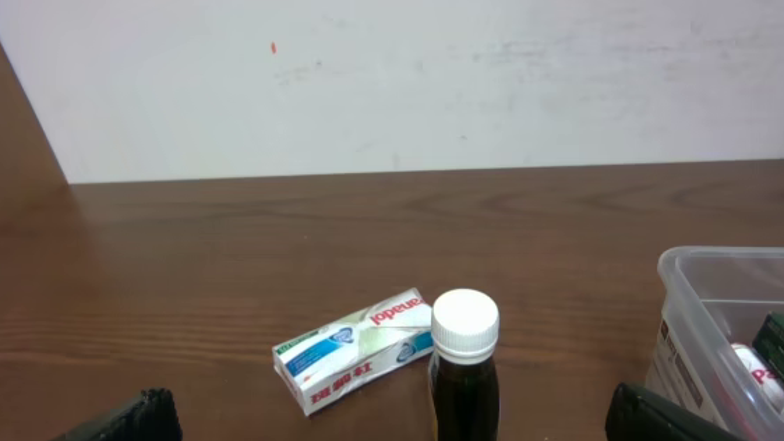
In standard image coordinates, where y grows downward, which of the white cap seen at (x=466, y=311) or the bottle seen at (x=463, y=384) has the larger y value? the bottle
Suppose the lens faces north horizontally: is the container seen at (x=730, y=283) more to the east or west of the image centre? east
